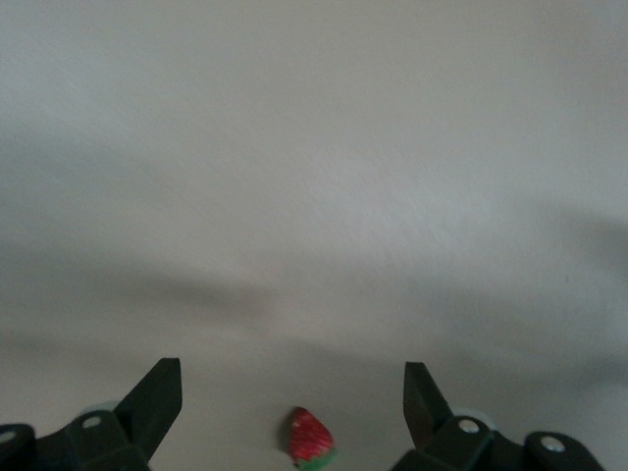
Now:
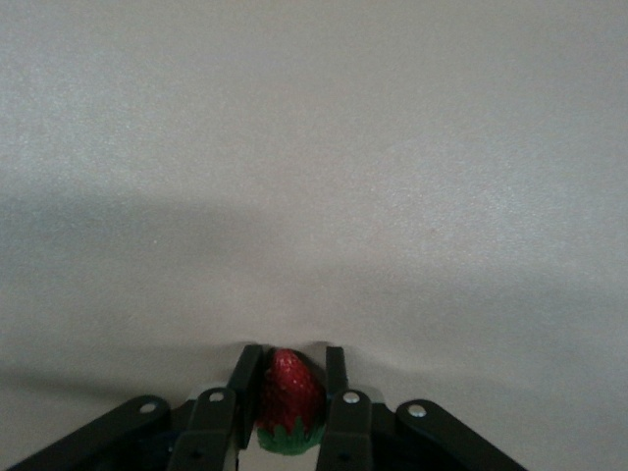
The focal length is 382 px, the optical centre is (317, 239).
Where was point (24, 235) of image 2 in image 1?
[138, 334]
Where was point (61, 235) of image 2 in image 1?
[161, 336]
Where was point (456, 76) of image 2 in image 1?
[411, 254]
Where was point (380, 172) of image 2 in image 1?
[359, 308]
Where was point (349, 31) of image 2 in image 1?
[353, 224]
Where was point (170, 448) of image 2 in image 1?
on the gripper
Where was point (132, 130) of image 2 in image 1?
[214, 274]
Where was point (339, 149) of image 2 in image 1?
[337, 293]
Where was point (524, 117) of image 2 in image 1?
[446, 280]
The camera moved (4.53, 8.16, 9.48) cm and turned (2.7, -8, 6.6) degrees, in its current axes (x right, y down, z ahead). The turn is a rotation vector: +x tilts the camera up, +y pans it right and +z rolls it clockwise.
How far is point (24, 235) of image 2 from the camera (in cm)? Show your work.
Same point in image 1: (138, 334)
Lens distortion: small
Without the rotation = (138, 334) rotated by (-2.7, 8, -6.6) degrees = (210, 364)
Shift in x = 210 - 24 = 186 px
Pixels from centre = 210 - 317 = -107 px
Depth = (focal length × move right - pixels from centre × move ahead) / shift = (382 × 4.53 - (-107) × 9.48) / 186 = (1730.46 - (-1014.36)) / 186 = 2744.82 / 186 = 14.8 cm
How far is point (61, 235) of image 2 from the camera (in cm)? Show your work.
Same point in image 1: (161, 336)
Lens distortion: small
Without the rotation = (161, 336) rotated by (-2.7, 8, -6.6) degrees = (231, 365)
Shift in x = 231 - 61 = 170 px
Pixels from centre = 231 - 317 = -86 px
Depth = (focal length × move right - pixels from centre × move ahead) / shift = (382 × 4.53 - (-86) × 9.48) / 170 = (1730.46 - (-815.28)) / 170 = 2545.74 / 170 = 15.0 cm
